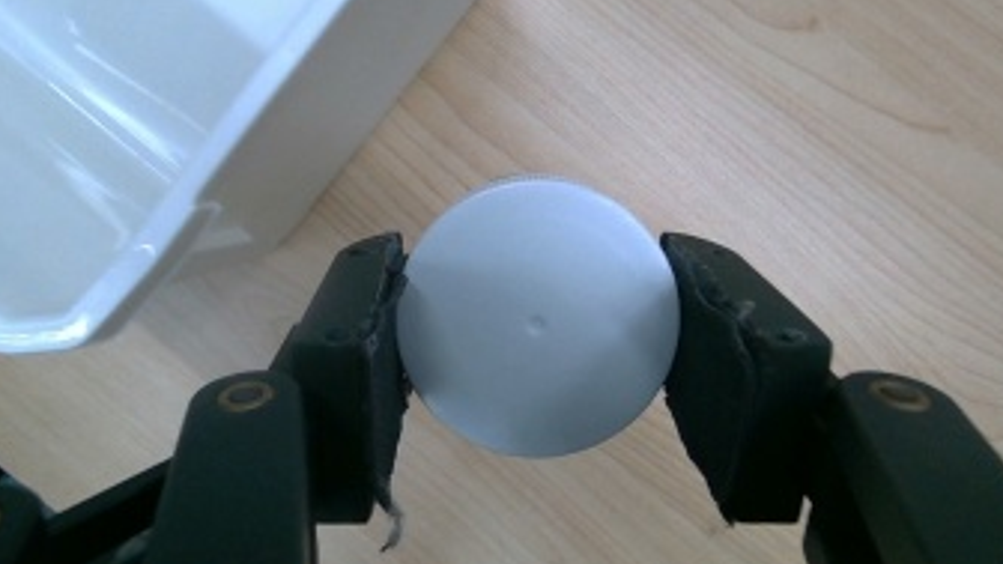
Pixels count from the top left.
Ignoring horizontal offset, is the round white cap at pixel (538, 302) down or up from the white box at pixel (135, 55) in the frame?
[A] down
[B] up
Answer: [A]
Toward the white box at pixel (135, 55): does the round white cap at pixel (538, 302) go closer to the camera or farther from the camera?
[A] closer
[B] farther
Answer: [B]
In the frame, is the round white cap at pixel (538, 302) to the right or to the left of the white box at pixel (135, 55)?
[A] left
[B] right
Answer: [B]
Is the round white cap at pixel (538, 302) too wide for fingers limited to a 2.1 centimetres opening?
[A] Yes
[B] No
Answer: [A]
